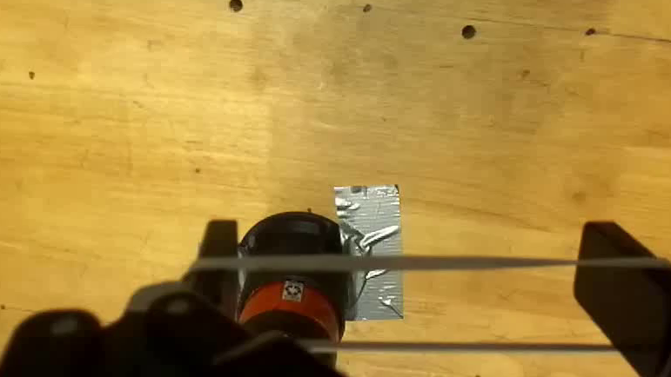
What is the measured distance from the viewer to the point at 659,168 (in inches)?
18.38

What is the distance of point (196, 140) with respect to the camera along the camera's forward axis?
483 mm

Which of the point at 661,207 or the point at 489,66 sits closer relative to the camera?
the point at 489,66

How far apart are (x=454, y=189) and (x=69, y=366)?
1.377ft

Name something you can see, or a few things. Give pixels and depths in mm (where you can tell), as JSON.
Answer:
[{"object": "cup", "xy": [291, 301], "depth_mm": 433}, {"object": "rubber band", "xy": [426, 262]}]

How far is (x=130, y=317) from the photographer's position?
0.385 ft

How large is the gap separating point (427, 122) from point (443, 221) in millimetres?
87

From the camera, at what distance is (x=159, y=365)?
111mm

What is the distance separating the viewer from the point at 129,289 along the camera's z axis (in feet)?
1.82

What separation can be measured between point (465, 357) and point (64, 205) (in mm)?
364

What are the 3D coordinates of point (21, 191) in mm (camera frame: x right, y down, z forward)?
(-261, 3, 515)

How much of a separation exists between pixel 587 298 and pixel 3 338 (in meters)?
0.58

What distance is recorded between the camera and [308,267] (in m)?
0.46

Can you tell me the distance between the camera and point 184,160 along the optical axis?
0.49m

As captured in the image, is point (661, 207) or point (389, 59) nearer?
point (389, 59)

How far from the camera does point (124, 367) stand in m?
0.11

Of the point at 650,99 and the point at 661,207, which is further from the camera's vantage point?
the point at 661,207

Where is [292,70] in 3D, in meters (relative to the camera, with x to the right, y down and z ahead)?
(-0.031, -0.084, 0.449)
